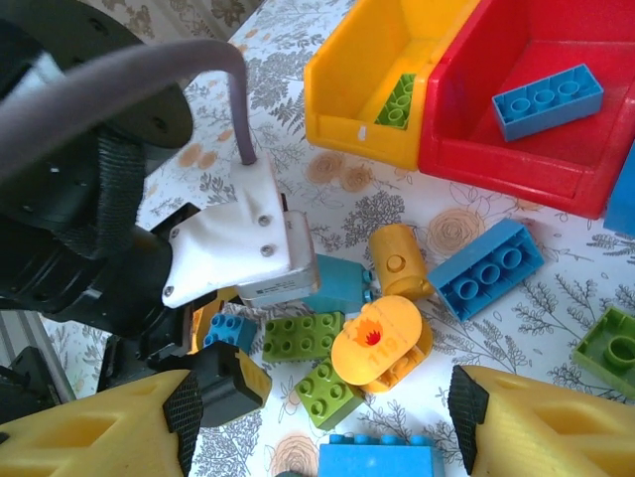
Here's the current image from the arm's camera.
<question>What is the depth gap between the gripper fingertips and the red bin at 515,175, along the approach direction only? Round it.</question>
<answer>approx. 7 in</answer>
<question>Give the two-axis move, ignoring depth, that centers the gripper on the red bin at 515,175. Round it.</question>
<answer>5 in to the right and 0 in up</answer>
